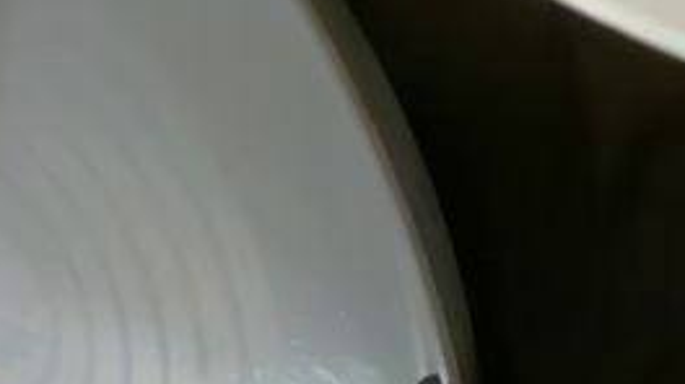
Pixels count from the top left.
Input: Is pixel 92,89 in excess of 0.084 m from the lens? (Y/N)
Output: Y
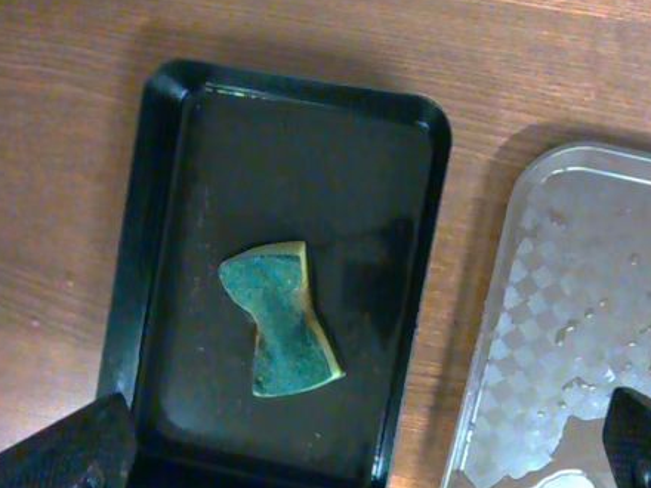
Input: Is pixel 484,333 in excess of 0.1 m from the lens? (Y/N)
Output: Y
